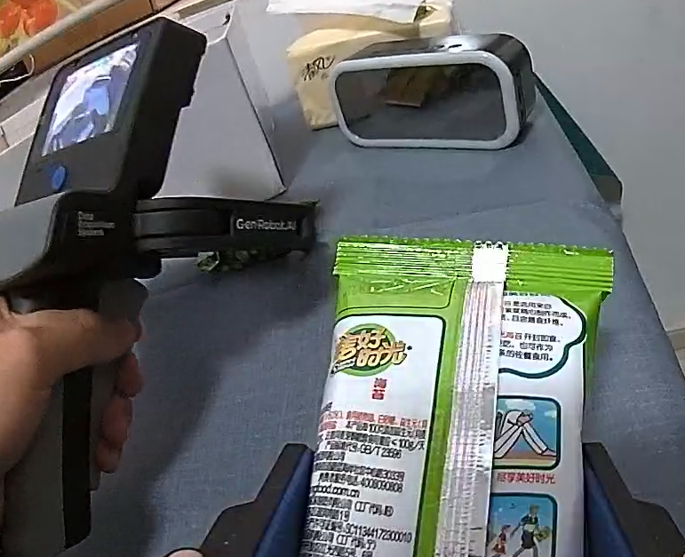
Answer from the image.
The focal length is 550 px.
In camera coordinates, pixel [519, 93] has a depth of 0.316 metres.
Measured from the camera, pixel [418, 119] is 0.371 metres away.
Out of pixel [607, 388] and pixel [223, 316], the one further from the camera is pixel [223, 316].
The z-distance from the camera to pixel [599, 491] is 0.089 metres.
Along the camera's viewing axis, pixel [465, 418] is 0.109 metres out.
